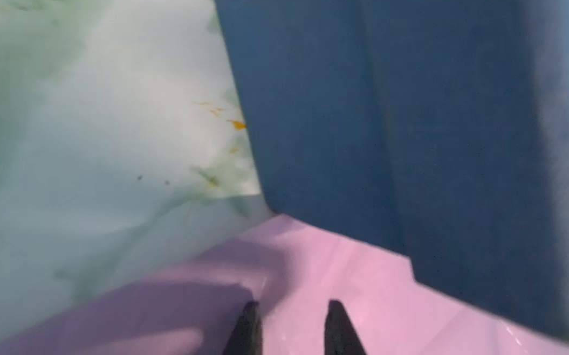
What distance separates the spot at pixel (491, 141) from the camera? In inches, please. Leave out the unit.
1.9
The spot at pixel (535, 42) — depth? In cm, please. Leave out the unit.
3.9
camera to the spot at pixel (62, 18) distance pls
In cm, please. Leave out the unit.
7.4
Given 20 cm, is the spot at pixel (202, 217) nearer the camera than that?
Yep.
